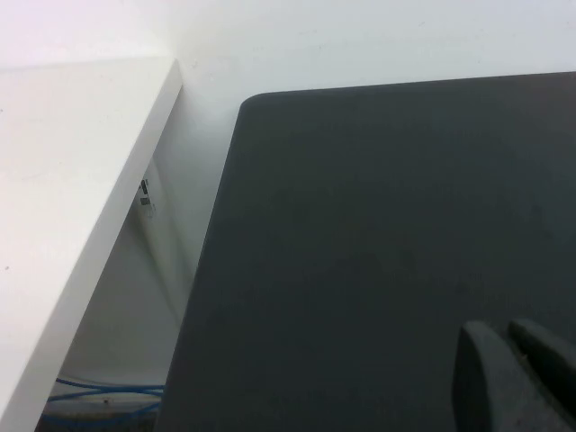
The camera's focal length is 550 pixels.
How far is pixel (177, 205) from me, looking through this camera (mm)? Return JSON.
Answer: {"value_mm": 655}
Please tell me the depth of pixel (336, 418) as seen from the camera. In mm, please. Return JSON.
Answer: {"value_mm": 309}
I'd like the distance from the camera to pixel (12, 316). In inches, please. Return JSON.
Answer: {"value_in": 12.9}
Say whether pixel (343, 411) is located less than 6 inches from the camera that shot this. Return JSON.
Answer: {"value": false}
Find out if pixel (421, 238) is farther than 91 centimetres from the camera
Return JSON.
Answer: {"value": false}
